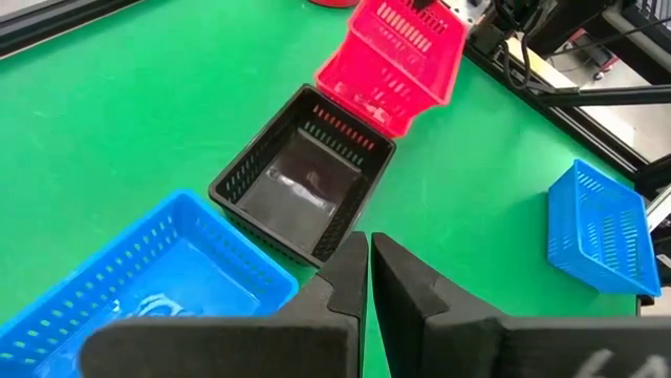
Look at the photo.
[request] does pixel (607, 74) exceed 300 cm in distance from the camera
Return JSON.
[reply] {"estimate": false}
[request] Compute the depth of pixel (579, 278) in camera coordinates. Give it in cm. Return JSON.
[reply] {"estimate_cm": 41.7}
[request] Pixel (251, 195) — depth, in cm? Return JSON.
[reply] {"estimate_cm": 31.7}
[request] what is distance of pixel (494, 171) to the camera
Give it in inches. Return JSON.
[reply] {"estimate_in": 18.2}
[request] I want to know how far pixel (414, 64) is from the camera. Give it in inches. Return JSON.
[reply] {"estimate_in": 15.7}
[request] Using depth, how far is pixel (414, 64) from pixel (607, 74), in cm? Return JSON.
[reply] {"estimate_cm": 230.3}
